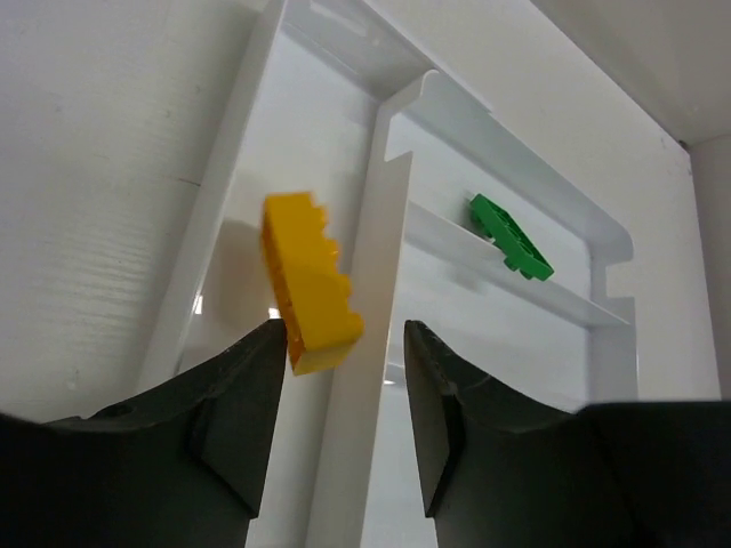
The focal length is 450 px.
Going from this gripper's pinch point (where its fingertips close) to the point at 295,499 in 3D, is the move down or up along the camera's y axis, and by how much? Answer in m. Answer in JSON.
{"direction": "down", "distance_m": 0.080}

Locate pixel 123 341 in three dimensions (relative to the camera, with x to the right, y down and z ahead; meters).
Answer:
(-0.090, 0.023, 0.164)

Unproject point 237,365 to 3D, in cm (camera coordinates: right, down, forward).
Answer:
(-2.9, 1.9, 10.0)

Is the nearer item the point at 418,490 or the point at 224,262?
the point at 224,262

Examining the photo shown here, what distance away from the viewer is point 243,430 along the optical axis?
0.099m

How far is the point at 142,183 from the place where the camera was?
6.94 inches

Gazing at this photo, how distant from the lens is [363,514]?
17.0cm

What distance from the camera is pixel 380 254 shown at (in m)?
0.212

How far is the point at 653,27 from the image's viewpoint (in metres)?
0.475

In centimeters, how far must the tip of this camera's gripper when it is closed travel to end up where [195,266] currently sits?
5.8

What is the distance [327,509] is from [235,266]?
0.110 metres

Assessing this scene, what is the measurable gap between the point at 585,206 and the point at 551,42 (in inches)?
7.34

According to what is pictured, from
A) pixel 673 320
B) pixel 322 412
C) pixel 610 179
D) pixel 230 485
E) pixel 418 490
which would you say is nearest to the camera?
pixel 230 485

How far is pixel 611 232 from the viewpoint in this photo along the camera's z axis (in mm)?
380

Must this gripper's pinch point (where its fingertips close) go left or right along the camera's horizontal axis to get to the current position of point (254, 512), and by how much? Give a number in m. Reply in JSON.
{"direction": "left", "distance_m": 0.022}

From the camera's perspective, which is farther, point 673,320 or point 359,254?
point 673,320

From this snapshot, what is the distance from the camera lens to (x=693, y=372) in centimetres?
53.6

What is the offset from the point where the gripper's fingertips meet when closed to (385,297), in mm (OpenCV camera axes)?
(14, -9, 50)

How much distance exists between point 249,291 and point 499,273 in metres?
0.169

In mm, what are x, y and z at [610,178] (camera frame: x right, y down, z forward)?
(255, -107, 465)

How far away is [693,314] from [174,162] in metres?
0.636

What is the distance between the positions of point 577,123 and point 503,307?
0.240m

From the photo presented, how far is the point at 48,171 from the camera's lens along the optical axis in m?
0.157

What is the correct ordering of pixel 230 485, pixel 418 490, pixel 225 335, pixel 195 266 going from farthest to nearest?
pixel 418 490 → pixel 225 335 → pixel 195 266 → pixel 230 485

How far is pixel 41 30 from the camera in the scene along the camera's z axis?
0.534 feet

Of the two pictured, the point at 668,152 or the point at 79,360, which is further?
the point at 668,152

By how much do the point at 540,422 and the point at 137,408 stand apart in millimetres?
66
